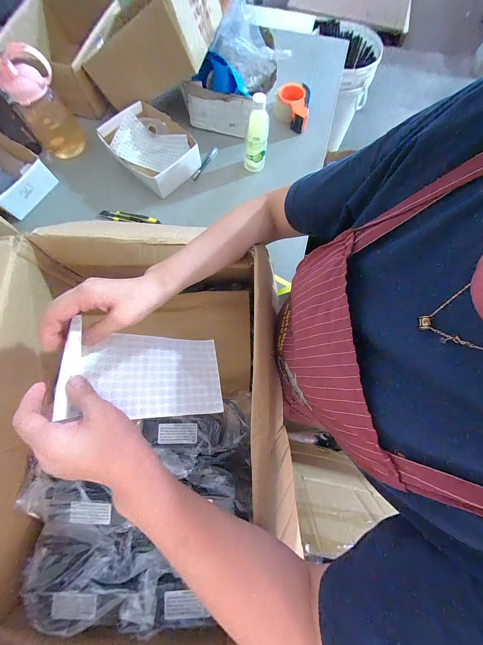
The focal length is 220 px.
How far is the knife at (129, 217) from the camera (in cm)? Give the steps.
Opposite edges: (98, 214), (160, 221)
True size across the line of sight ≈ 16.8 cm
Size in pixels = √((160 − 98)² + (221 − 214)²) = 62 px
Distance = focal length × true size / size in pixels = 220 × 16.8 / 62 = 59.6 cm
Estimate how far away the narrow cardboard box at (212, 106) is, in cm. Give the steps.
Opposite edges: (182, 91), (251, 107)
True size across the line of sight ≈ 20.3 cm
Size in pixels = √((251 − 182)² + (107 − 91)²) = 71 px
Distance = focal length × true size / size in pixels = 220 × 20.3 / 71 = 62.9 cm
